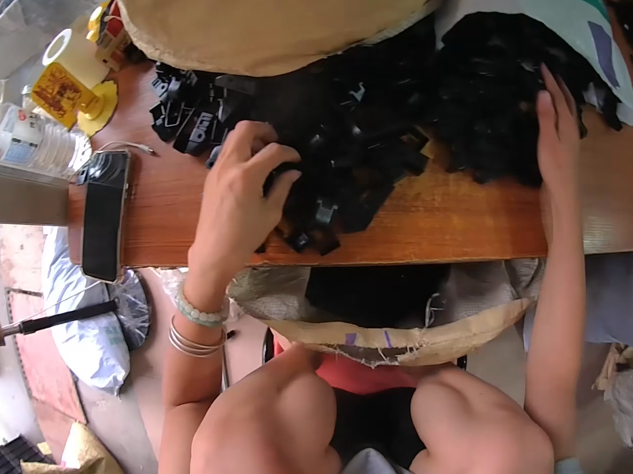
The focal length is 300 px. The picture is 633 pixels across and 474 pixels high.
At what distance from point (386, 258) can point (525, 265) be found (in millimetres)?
217

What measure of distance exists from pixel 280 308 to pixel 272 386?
105mm

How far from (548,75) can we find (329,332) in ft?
1.20

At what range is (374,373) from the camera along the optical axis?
0.49m

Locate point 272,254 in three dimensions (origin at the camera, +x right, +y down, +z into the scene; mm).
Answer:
(-45, 17, 305)

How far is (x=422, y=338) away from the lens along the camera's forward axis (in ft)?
0.98

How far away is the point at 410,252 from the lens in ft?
0.97

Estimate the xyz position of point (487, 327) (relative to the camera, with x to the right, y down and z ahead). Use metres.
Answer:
(0.186, 0.100, 0.284)

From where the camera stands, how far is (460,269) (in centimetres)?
40.3

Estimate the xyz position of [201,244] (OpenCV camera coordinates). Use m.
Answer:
(-0.094, 0.006, 0.233)

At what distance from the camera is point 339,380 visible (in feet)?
1.57

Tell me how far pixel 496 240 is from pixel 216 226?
0.28m

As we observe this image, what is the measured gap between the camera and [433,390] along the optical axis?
263 mm

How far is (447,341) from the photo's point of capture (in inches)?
11.33

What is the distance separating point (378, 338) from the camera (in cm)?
30.8

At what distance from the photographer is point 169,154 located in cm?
32.6
